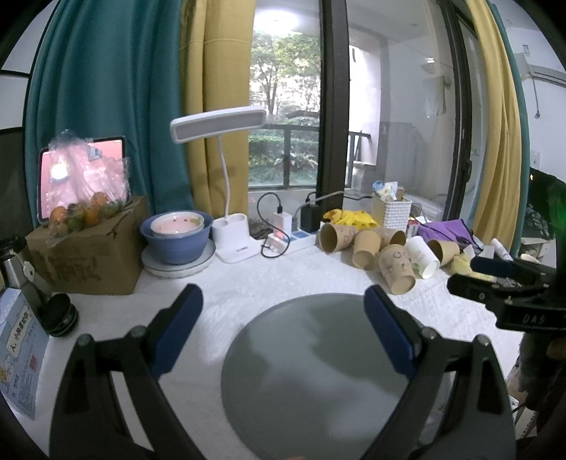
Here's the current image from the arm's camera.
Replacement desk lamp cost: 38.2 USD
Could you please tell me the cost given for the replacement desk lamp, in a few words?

38.2 USD

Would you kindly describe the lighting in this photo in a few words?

Bright daylight from the windows

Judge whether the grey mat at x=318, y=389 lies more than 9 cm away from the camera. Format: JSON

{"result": true}

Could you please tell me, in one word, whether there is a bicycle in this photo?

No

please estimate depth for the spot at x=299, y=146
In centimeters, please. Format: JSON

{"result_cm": 65.2}

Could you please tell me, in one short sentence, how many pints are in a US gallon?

There are 8 pints in a US gallon.

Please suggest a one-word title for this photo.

Tabletop

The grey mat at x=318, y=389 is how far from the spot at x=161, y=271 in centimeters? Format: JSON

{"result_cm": 35.2}

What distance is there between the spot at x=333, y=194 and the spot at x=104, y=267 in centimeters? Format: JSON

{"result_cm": 62.2}

